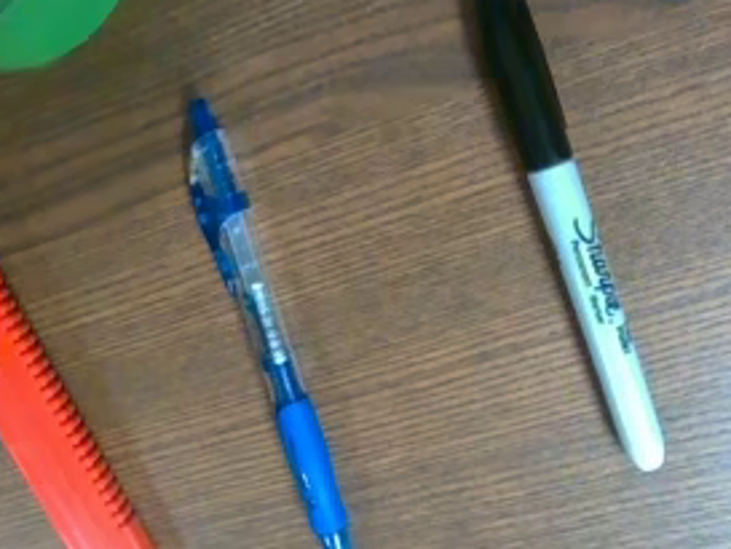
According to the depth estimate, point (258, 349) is two hundred fifty-two millimetres from the camera.
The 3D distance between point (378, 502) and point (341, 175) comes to ninety-seven millimetres.
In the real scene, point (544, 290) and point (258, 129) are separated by ninety-one millimetres, point to point.
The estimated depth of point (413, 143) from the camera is two hundred thirty-nine millimetres.
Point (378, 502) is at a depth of two hundred fifty-eight millimetres.
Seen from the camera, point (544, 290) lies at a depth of two hundred forty-two millimetres.
